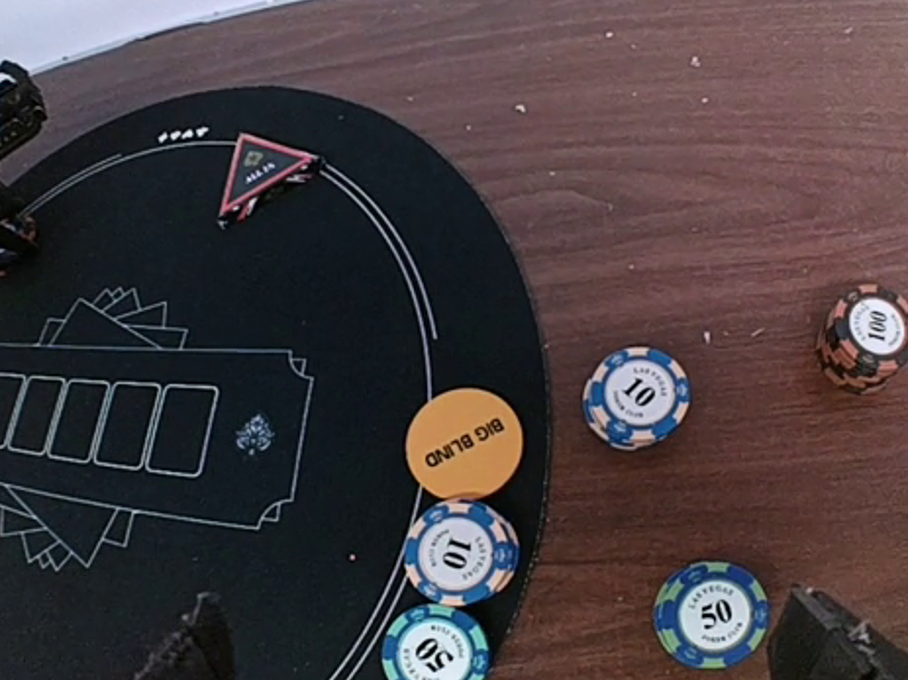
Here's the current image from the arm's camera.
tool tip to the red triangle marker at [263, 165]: 32.4 centimeters.
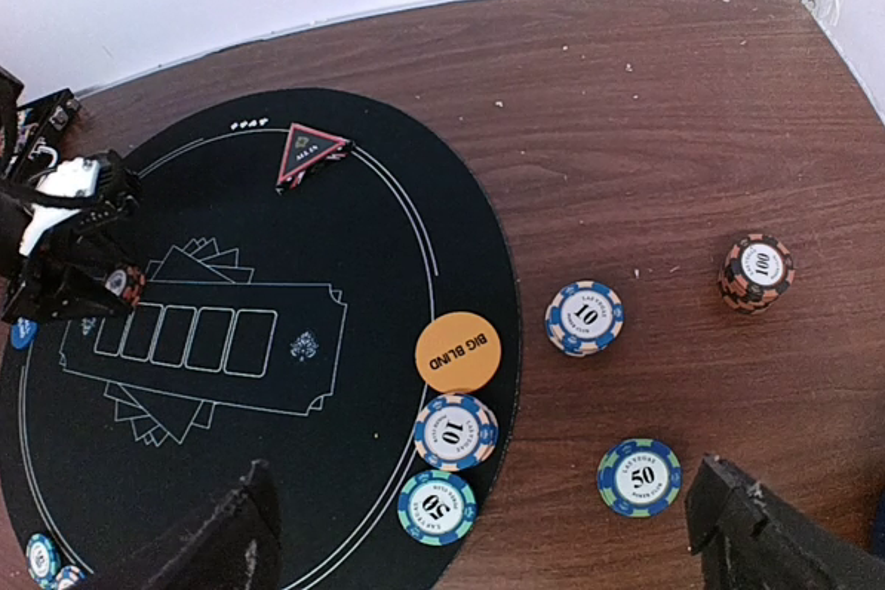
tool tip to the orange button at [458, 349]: 18.4 centimeters.
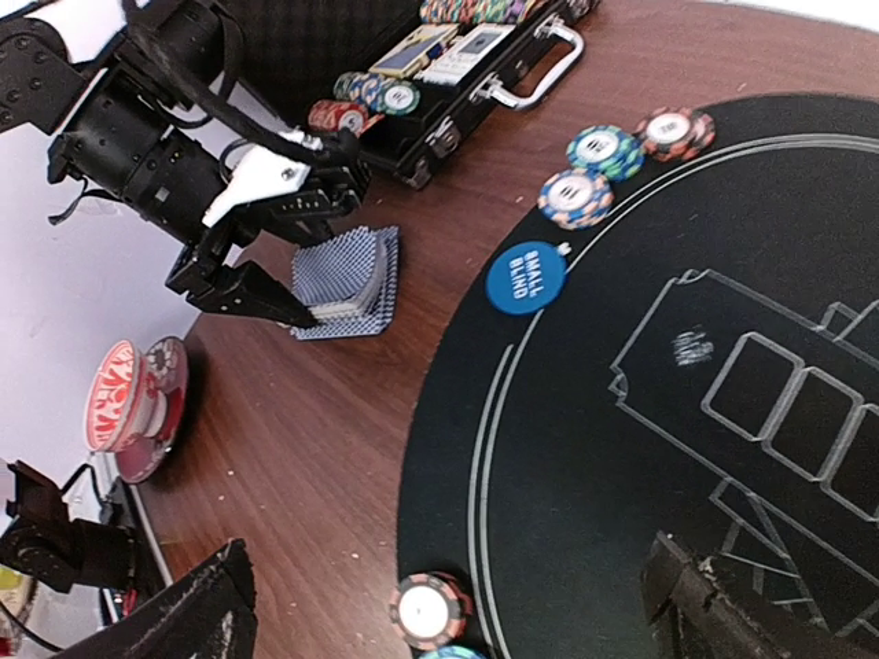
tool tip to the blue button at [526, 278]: 20.1 centimeters.
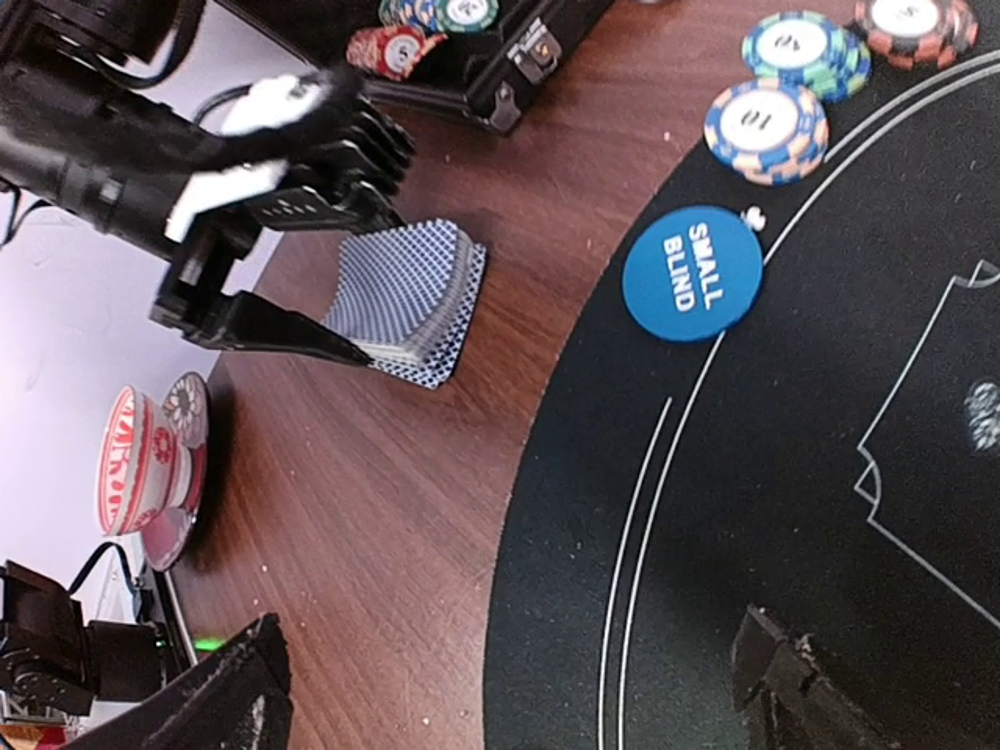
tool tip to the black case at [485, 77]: 23.4 centimeters.
